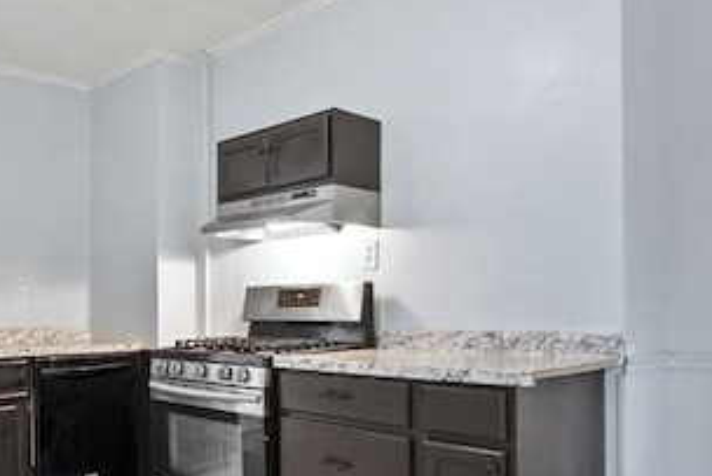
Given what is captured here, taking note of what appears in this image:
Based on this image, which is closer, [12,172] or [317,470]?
[317,470]

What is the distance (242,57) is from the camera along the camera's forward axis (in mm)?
3948

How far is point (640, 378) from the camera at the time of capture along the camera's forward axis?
2572 mm

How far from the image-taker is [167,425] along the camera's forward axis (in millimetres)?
2925

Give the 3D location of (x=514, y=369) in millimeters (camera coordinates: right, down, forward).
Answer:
(427, 372, 1986)

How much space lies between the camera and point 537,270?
267 cm

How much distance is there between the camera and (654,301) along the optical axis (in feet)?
8.88

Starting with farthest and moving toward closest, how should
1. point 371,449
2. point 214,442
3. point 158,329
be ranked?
point 158,329, point 214,442, point 371,449

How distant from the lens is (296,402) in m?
2.47

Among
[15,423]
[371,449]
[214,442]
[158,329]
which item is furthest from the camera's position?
[158,329]

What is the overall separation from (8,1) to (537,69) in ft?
8.05

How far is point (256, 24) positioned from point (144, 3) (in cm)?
61

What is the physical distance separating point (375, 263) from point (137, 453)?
1.80m

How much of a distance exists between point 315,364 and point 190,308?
5.91 feet

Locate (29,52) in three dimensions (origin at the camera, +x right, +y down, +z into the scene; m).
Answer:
(-1.90, -1.06, 3.92)

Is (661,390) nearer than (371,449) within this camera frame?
No

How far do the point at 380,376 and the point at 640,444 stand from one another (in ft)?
3.39

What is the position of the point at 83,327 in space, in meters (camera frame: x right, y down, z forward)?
(-1.79, 0.58, 4.31)

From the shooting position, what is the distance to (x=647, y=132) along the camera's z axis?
8.95 ft

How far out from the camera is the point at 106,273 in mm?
4246

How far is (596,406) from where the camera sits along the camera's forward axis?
2.43m

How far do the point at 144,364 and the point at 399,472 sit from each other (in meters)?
2.10

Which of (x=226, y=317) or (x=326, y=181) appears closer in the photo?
(x=326, y=181)
